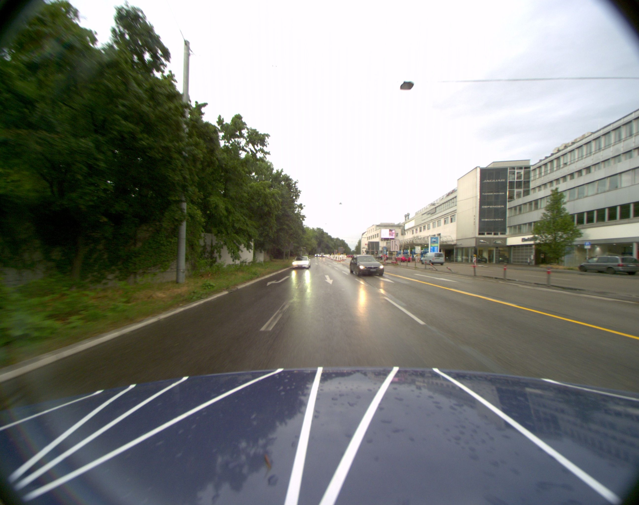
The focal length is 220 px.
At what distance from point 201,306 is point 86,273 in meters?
5.35

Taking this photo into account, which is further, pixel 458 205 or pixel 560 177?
pixel 458 205

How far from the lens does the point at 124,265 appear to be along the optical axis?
945 cm

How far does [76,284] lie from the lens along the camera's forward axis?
24.2ft

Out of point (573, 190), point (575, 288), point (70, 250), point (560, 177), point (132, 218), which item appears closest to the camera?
point (70, 250)

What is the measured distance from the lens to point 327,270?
71.2 ft

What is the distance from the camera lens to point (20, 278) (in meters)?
7.07

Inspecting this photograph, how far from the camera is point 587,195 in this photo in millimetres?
28256

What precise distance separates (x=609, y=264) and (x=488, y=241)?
22.6 metres

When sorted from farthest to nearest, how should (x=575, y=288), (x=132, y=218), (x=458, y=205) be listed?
(x=458, y=205), (x=575, y=288), (x=132, y=218)

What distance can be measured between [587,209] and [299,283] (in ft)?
125

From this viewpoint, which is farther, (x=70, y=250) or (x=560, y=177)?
(x=560, y=177)

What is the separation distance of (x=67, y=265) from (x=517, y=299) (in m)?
16.2

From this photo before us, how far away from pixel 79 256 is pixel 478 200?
179ft

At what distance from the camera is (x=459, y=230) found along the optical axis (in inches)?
2012

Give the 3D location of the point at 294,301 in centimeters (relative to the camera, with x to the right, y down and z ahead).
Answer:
(-96, 170, 818)

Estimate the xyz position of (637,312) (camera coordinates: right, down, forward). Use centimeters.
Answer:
(850, 154, 603)

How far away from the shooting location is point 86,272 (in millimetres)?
8670

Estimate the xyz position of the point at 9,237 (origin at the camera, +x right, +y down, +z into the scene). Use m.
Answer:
(-9.30, -0.51, 6.70)

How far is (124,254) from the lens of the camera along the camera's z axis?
9.49 m

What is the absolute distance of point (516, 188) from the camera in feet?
141

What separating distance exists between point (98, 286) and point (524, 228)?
5448 cm

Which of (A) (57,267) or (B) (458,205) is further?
(B) (458,205)
